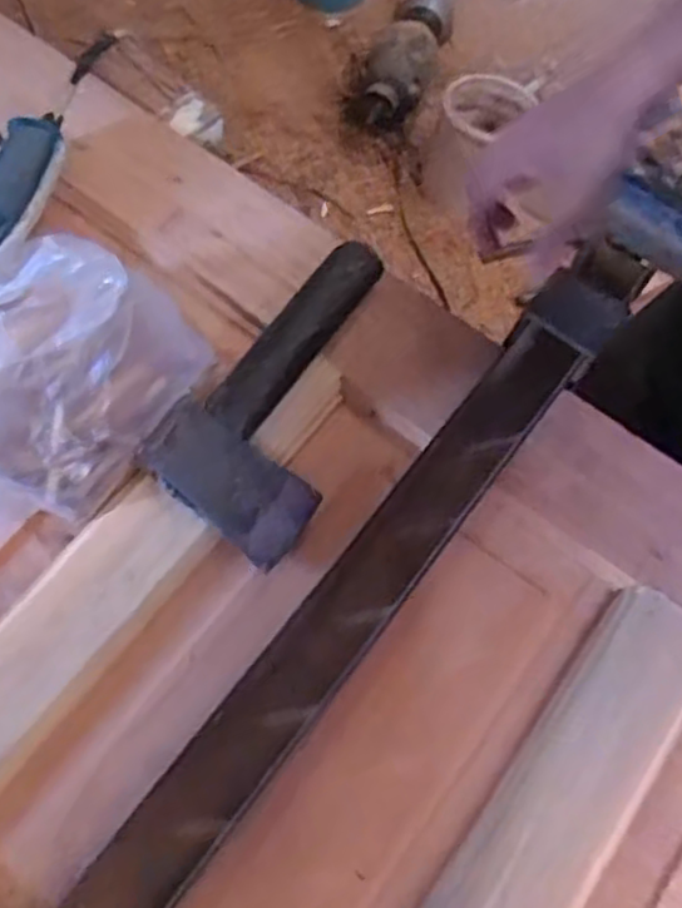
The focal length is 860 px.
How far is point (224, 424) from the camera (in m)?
0.572
